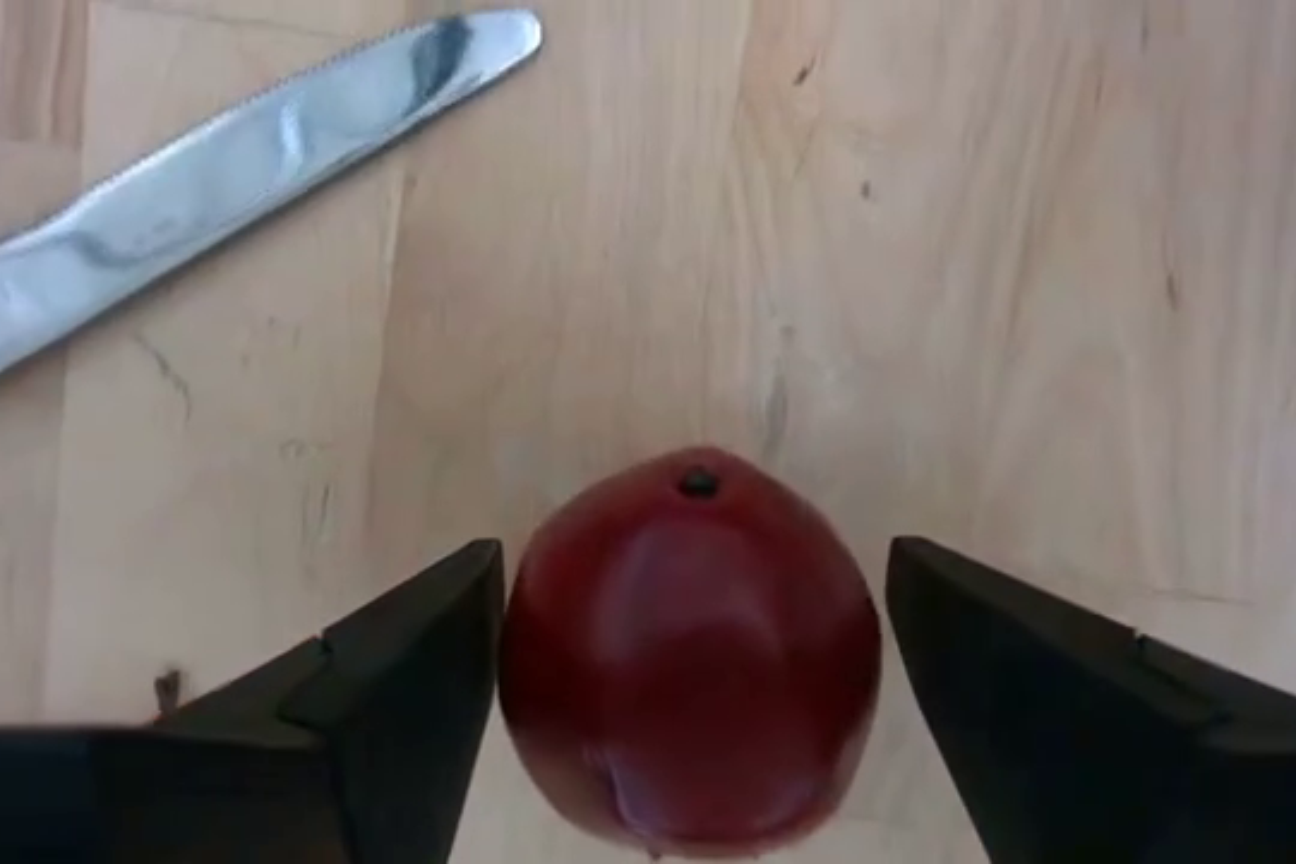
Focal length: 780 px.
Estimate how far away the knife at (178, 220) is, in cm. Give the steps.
Real size ≈ 1.6 cm
Edges: (141, 158), (199, 255)
Apparent size = √((199 - 141)² + (255 - 158)²) = 113 px
Depth = focal length · real size / apparent size = 780 · 1.6 / 113 = 11.0 cm
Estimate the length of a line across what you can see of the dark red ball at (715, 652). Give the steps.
Real size ≈ 4.5 cm
Edges: (502, 652), (879, 652)
Apparent size = 879 - 502 = 377 px
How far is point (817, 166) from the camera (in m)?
0.115
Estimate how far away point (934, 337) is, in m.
0.118
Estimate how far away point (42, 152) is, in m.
0.113
